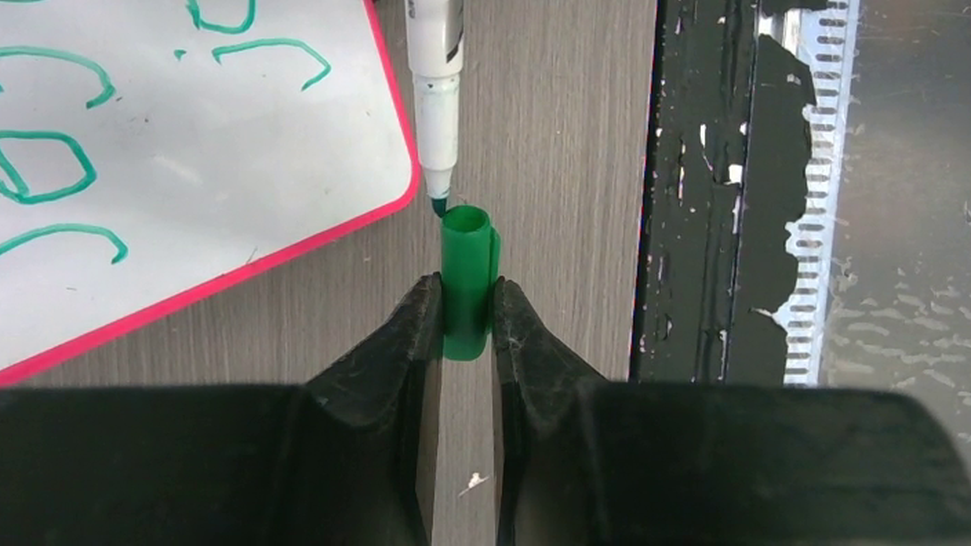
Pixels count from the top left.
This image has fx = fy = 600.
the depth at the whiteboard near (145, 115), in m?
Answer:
0.236 m.
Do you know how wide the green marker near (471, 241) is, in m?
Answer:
0.012 m.
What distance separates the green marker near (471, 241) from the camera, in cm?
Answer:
12.8 cm.
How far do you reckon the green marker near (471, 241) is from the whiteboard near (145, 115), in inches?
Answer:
6.9 in.
